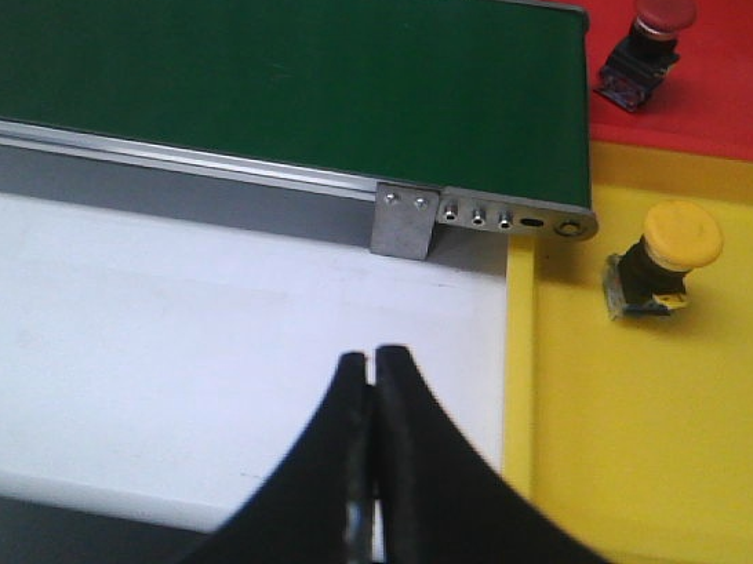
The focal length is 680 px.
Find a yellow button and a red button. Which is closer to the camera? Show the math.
Yellow button: pixel (683, 236), depth ≈ 32.9 cm
Red button: pixel (665, 8), depth ≈ 41.8 cm
Depths: 32.9 < 41.8
Answer: yellow button
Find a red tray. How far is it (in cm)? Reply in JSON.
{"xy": [735, 98], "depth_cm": 48.4}
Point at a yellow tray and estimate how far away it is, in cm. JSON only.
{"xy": [658, 433], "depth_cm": 35.0}
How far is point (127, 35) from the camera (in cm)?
39.1
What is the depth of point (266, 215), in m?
0.414
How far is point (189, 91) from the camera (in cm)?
37.1
